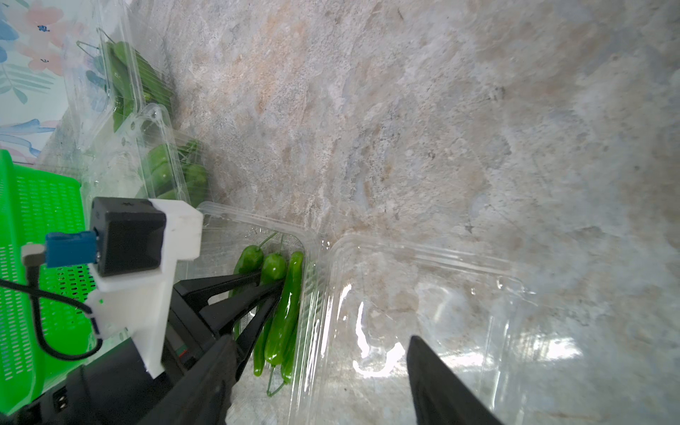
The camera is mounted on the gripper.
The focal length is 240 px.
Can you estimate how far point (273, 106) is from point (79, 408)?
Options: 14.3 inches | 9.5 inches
9.5 inches
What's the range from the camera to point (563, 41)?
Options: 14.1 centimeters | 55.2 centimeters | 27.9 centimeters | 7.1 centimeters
14.1 centimeters
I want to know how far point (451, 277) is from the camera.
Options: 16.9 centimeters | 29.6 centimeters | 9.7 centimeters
16.9 centimeters
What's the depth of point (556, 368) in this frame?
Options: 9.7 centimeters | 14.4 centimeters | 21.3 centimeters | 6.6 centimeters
14.4 centimeters
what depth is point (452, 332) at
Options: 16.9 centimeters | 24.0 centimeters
16.9 centimeters
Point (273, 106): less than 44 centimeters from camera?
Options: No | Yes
Yes
